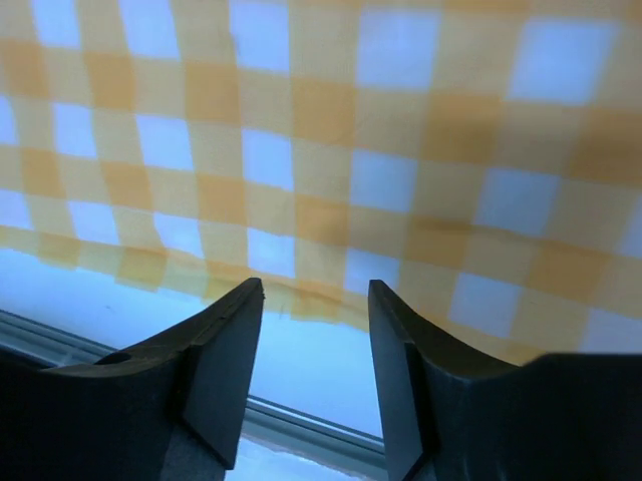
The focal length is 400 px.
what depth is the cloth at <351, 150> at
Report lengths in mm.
166 mm.
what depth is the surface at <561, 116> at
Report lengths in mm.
136 mm.
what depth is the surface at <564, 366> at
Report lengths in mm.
33 mm.
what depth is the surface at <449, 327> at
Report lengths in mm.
194 mm.
